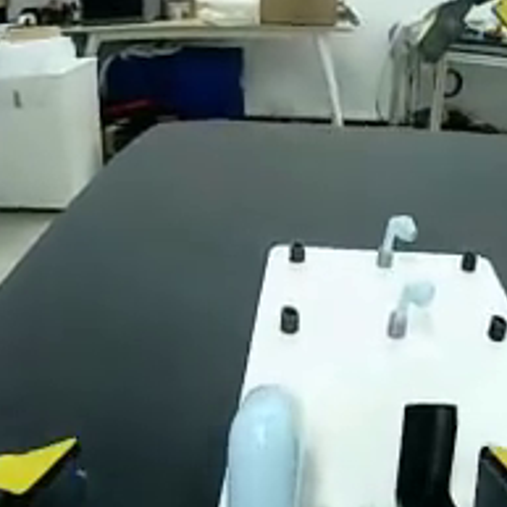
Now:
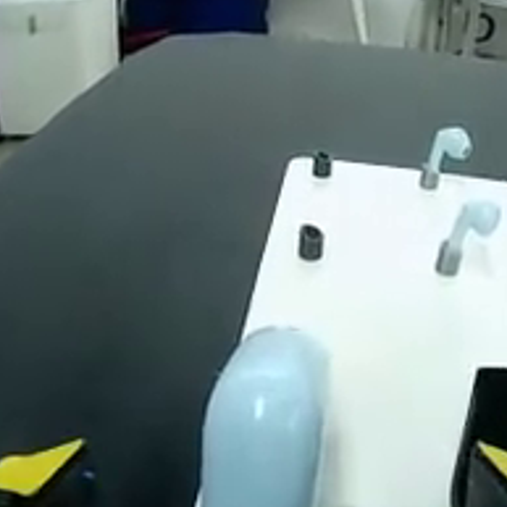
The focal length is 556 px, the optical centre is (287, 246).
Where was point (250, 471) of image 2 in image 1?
[257, 473]
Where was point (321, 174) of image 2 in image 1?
[297, 260]
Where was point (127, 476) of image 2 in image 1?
[166, 496]
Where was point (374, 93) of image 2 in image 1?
[341, 177]
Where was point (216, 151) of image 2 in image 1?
[209, 241]
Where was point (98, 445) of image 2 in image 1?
[142, 475]
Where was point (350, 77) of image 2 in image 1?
[320, 162]
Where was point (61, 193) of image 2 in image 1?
[84, 282]
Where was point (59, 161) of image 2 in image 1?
[77, 253]
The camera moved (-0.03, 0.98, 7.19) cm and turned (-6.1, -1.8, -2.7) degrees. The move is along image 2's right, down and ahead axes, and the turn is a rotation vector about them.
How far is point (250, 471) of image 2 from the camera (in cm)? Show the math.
Match in image 1: (257, 473)
Lens distortion: too large to triangulate
Estimated depth ≈ 9.5 cm
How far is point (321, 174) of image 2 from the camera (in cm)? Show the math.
Match in image 1: (297, 260)
Lens distortion: small
Without the rotation = (297, 260) rotated by (6.1, 1.8, 2.7) degrees = (315, 202)
Shift in y = 202 − 174 = 28 px
Pixels from centre = 202 − 246 = -44 px
Depth = (focal length × move down − pixels from centre × move ahead) / shift = (556 × 0.98 − (-44) × 7.19) / 28 = (544.88 − (-316.36)) / 28 = 861.24 / 28 = 30.8 cm
